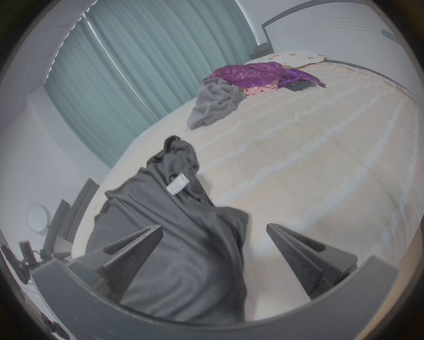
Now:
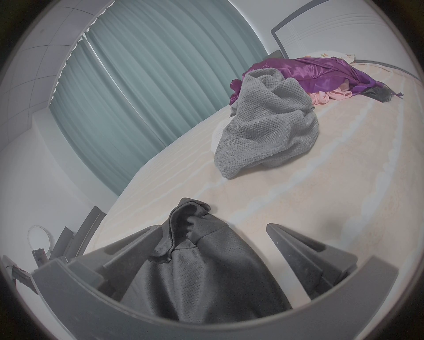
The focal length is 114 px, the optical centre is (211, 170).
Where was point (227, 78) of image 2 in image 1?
[216, 62]
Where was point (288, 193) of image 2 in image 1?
[207, 130]
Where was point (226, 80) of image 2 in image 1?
[214, 64]
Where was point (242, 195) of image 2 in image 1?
[193, 134]
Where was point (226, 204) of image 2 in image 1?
[187, 137]
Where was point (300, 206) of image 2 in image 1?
[209, 133]
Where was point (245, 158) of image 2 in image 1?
[196, 120]
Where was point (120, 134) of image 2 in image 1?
[114, 108]
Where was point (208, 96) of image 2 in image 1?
[197, 77]
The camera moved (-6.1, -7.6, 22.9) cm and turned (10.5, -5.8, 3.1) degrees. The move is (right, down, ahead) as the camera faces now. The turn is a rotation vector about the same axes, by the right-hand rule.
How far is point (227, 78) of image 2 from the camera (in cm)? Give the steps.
Same point in image 1: (216, 62)
Lens distortion: too large to triangulate
Depth ≈ 104.0 cm
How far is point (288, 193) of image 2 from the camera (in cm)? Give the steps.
Same point in image 1: (207, 130)
Lens distortion: too large to triangulate
Depth ≈ 10.3 cm
